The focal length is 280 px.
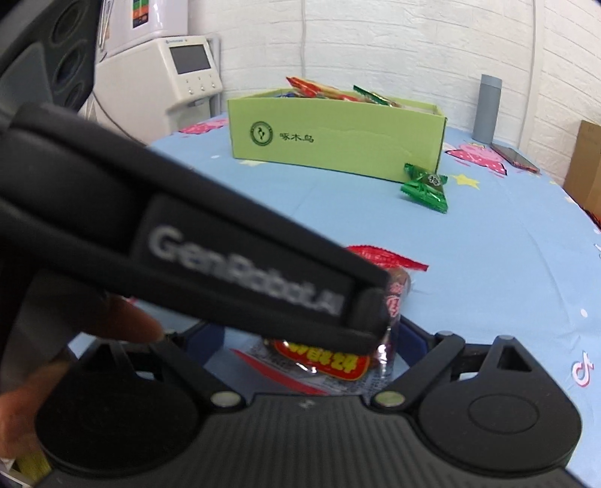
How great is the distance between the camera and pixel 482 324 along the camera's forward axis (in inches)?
6.22

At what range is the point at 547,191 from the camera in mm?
361

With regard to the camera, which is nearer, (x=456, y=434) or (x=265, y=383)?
(x=456, y=434)

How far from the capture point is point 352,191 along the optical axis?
30.3 centimetres

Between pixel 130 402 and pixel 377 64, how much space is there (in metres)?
0.85

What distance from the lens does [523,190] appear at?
347mm

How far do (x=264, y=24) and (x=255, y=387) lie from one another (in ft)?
3.06

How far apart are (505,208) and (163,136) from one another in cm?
86.0

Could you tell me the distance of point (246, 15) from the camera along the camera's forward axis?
25.08 inches

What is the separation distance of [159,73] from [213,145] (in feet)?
1.36

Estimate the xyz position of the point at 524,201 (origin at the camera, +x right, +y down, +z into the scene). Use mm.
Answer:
(310, -71, 314)

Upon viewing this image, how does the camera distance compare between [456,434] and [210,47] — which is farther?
[210,47]

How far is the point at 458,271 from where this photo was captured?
0.20 meters

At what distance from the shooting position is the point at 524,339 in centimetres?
14.4

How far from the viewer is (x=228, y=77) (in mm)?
786

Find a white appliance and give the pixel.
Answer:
(158, 83)

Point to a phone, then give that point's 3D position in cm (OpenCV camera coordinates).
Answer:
(515, 158), at (45.9, -20.6, 47.8)

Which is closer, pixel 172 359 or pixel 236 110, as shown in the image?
pixel 172 359

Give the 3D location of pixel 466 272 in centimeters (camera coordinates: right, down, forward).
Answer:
(12.5, 1.8, 19.9)

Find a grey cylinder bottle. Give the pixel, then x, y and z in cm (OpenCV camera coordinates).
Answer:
(488, 109), at (45.3, -35.7, 53.6)
